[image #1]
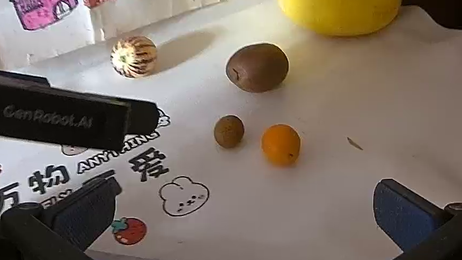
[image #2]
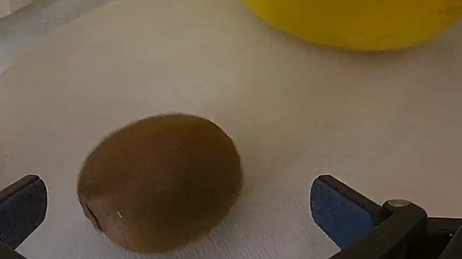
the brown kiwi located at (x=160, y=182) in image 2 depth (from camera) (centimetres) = 14
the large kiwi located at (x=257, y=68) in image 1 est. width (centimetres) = 7
